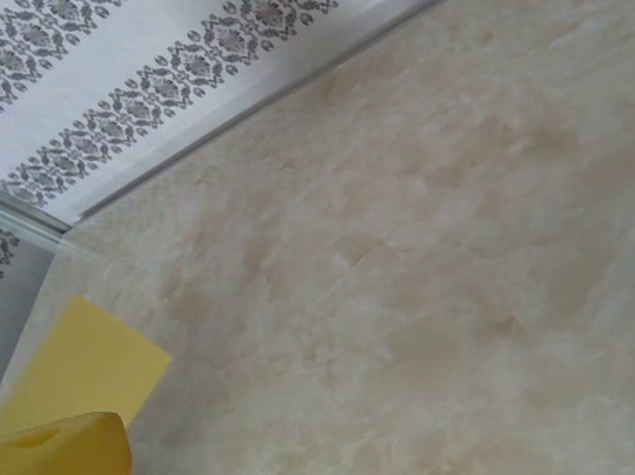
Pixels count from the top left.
**Question:** Determine the left-right offset of the yellow paper seen at (94, 364) from the fingertips. Tell me briefly.
**Answer:** Should be 196 millimetres left.

**Question:** find the forward offset of the yellow paper seen at (94, 364) from the fingertips along the approach axis
Tell me briefly.
**Answer:** The yellow paper seen at (94, 364): 214 millimetres.

